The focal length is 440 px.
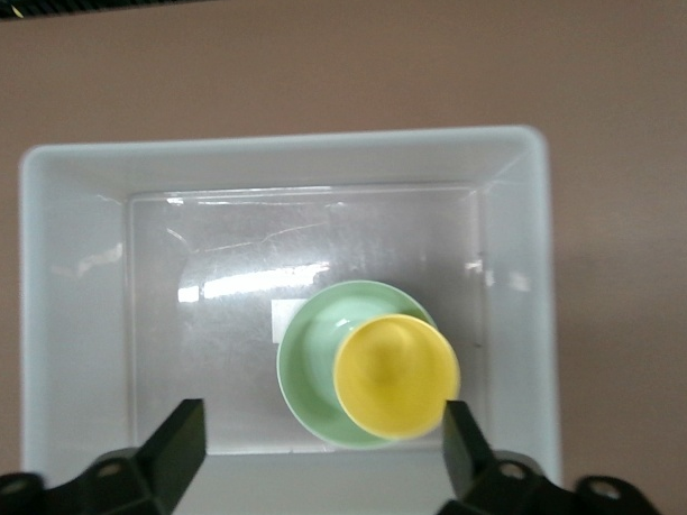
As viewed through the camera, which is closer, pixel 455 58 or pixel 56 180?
pixel 56 180

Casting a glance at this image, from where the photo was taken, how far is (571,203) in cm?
34.9

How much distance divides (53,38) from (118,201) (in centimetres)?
15.6

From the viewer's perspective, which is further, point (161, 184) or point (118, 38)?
point (118, 38)

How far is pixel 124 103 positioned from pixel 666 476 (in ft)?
1.75

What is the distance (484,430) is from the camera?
34.3cm

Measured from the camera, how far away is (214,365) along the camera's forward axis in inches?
13.94

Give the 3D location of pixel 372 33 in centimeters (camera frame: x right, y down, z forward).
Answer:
(2.4, -18.7, 36.3)

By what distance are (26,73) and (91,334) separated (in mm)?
233

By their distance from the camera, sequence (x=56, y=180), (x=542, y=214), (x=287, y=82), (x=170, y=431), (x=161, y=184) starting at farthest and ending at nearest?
1. (x=287, y=82)
2. (x=161, y=184)
3. (x=56, y=180)
4. (x=542, y=214)
5. (x=170, y=431)

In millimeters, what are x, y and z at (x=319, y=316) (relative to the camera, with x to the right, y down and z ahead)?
(-19, 47, 344)

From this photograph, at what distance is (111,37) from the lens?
14.61 inches

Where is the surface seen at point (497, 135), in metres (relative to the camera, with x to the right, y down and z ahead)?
(0.091, -0.072, 0.255)

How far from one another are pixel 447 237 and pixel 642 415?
21.1 cm

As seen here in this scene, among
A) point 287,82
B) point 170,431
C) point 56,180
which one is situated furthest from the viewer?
point 287,82

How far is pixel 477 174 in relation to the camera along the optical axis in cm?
33.3

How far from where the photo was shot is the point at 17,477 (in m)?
0.10

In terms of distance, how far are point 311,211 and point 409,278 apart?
0.315 feet

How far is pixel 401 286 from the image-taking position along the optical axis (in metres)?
0.35

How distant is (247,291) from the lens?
35.6 cm

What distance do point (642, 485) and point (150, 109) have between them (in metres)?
0.50

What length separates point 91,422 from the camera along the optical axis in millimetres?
317
